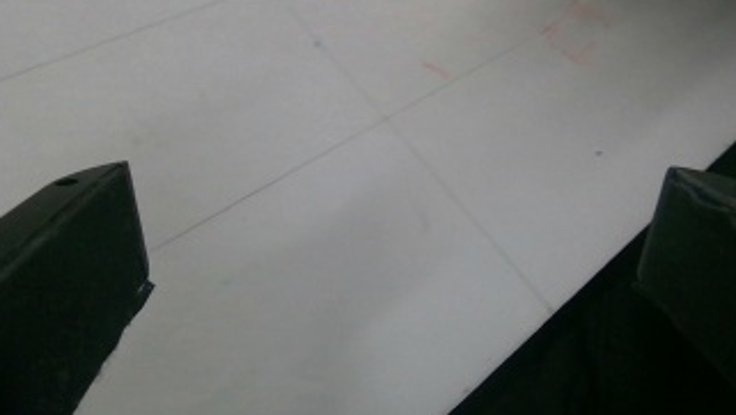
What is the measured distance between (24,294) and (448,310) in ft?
0.488

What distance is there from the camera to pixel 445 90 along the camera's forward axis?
23.7 cm

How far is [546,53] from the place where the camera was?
0.264 m

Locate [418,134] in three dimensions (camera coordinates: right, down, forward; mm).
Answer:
(22, -32, 221)

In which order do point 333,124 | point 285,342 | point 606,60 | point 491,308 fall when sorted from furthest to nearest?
point 606,60, point 333,124, point 491,308, point 285,342

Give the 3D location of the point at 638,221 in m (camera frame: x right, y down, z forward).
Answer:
(0.123, 0.006, 0.227)

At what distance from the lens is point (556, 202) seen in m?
0.221

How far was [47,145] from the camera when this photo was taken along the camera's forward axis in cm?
18.0

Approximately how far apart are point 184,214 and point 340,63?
0.331ft

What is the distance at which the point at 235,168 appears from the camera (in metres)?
0.193

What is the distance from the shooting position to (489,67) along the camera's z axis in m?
0.250

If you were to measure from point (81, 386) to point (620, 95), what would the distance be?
27.3 cm

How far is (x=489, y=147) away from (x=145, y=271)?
17.3cm

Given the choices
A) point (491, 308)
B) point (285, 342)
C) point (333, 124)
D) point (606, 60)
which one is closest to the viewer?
point (285, 342)

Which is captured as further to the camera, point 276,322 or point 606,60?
point 606,60

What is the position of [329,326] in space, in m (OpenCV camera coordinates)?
(-0.014, 0.042, 0.173)

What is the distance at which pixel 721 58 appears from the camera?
0.297 meters

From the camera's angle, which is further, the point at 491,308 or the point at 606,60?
the point at 606,60

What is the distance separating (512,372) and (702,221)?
0.124m

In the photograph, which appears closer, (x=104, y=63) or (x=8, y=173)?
(x=8, y=173)

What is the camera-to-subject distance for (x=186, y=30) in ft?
0.716

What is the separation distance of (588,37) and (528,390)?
0.651ft

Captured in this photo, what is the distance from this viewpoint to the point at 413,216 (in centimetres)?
20.1
